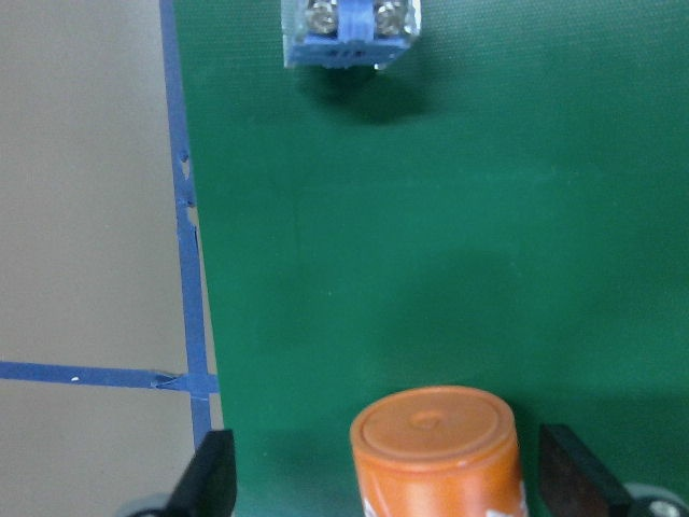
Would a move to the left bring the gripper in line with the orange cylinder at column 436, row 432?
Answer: no
